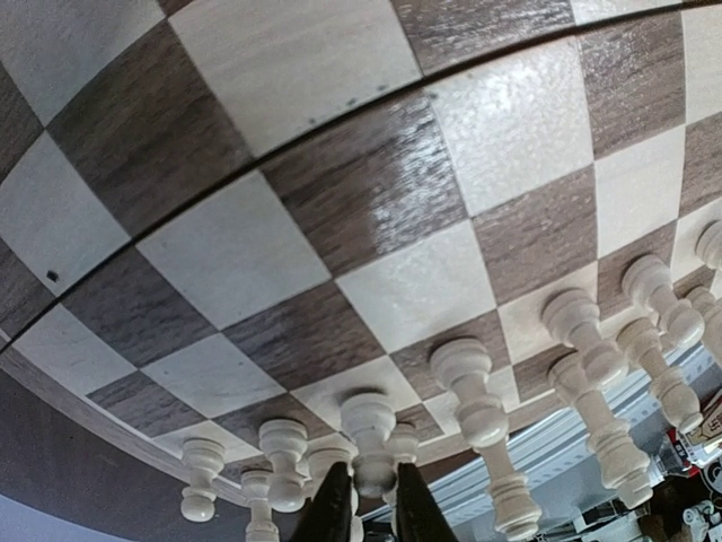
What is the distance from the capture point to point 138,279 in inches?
2.77

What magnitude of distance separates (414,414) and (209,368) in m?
0.067

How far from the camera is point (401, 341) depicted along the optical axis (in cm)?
9.4

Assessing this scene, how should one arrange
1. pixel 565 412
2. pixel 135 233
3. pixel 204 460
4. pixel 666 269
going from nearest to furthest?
pixel 135 233 < pixel 666 269 < pixel 204 460 < pixel 565 412

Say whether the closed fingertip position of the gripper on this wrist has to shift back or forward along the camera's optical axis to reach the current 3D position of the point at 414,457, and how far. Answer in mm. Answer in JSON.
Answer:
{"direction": "forward", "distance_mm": 25}

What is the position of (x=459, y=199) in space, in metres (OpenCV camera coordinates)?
(0.017, -0.016, 0.070)

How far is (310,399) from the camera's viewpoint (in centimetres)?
10.5

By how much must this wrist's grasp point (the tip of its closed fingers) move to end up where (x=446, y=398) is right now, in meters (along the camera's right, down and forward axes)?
(0.023, -0.016, 0.024)

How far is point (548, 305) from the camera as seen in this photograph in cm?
9.5

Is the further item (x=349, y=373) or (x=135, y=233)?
(x=349, y=373)

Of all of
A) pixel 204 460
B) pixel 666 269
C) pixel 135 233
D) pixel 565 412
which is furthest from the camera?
pixel 565 412

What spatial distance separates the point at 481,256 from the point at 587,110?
0.127ft

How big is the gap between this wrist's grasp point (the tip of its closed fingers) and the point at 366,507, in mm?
204

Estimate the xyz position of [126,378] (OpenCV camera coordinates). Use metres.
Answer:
(-0.069, 0.027, 0.090)

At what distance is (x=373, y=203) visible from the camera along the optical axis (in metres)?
0.069

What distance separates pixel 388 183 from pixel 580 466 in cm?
33.9

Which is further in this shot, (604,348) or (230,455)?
(230,455)

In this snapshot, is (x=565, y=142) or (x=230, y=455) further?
(x=230, y=455)

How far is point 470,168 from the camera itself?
6.6 cm

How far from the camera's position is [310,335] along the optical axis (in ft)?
0.290

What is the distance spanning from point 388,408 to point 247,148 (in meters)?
0.076

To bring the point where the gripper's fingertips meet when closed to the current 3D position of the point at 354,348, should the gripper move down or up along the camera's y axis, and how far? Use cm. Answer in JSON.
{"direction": "up", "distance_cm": 3.7}

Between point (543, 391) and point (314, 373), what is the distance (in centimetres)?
8.6

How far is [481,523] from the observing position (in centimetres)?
34.7

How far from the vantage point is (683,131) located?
0.065 meters

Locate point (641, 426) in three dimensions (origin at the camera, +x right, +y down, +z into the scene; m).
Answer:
(0.230, 0.121, 0.250)
